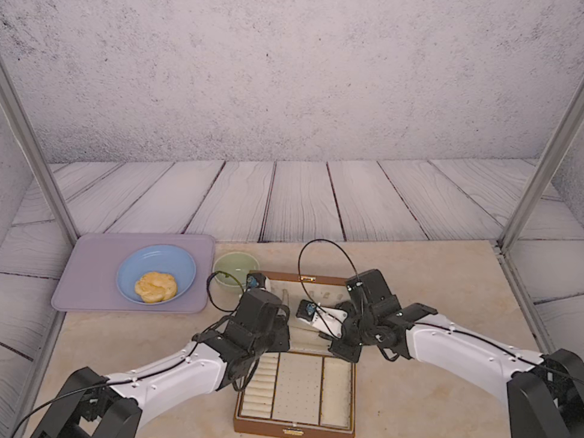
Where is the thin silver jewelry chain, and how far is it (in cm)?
(175, 431), 90.3 cm
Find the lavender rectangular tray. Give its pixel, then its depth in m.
(99, 256), 1.208 m
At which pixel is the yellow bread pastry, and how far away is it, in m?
(154, 286), 1.096 m
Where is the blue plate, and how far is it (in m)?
(152, 257), 1.190 m
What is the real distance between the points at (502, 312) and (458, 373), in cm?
60.2
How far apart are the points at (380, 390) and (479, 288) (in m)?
0.403
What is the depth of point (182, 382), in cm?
56.8
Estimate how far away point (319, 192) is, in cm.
114.2
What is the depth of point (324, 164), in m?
1.084
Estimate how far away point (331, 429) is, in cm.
84.3
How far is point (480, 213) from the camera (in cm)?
119.8
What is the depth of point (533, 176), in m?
1.099
